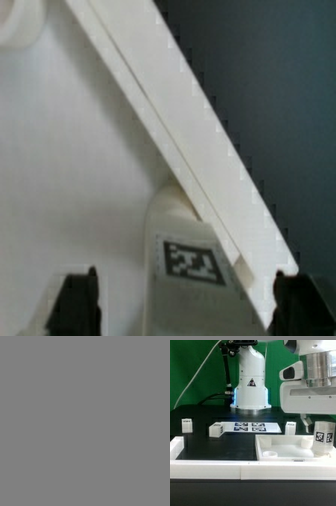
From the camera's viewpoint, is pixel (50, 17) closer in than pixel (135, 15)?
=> no
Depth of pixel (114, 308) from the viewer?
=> approximately 15.8 cm
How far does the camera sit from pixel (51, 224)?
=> approximately 14.6 cm
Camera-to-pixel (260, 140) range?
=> approximately 15.7 cm
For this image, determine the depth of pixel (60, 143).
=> approximately 14.1 cm
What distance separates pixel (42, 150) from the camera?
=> approximately 14.0 cm
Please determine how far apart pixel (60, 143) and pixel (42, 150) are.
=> approximately 1.1 cm
